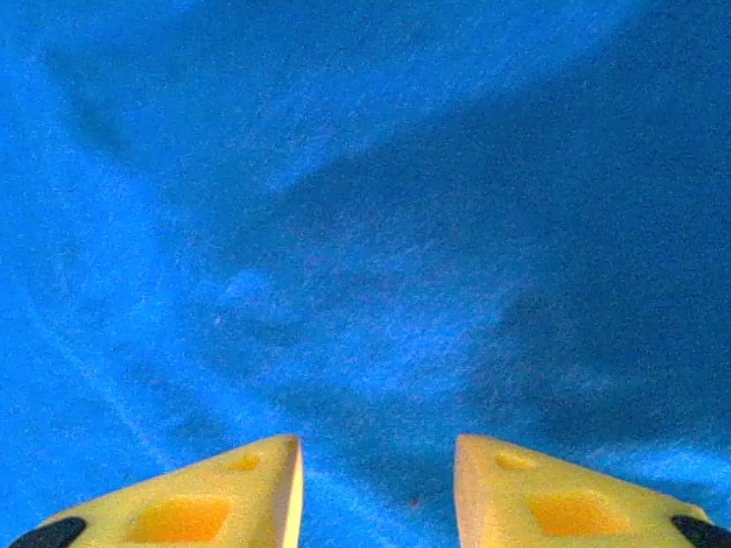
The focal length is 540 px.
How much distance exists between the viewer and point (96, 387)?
152 mm

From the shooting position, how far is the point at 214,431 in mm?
135

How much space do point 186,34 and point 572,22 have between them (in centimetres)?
7.2

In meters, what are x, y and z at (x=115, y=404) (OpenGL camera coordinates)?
(-0.069, -0.036, -0.150)

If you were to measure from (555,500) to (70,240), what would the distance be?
12.6cm

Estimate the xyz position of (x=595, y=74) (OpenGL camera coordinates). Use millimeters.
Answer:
(34, 29, -77)

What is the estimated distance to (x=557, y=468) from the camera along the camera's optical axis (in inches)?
3.02

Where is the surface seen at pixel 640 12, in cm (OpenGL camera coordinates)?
(3.8, 3.6, -7.2)

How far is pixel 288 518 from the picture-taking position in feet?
0.275

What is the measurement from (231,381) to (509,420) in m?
0.064

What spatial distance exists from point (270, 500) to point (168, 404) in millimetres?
78

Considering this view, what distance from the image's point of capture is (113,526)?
0.209 ft

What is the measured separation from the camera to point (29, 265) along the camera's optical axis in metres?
0.147

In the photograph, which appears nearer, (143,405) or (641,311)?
(641,311)

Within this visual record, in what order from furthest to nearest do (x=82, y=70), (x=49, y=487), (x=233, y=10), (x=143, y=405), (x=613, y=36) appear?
1. (x=49, y=487)
2. (x=143, y=405)
3. (x=82, y=70)
4. (x=233, y=10)
5. (x=613, y=36)

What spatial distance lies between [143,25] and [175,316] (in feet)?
0.211

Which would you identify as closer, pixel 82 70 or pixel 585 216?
pixel 585 216

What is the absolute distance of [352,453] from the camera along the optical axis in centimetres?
11.8

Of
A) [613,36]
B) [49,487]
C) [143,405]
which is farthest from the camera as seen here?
[49,487]

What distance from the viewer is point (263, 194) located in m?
0.107

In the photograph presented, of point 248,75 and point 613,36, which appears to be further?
point 248,75

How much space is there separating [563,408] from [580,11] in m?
0.065

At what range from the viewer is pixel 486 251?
3.63 inches
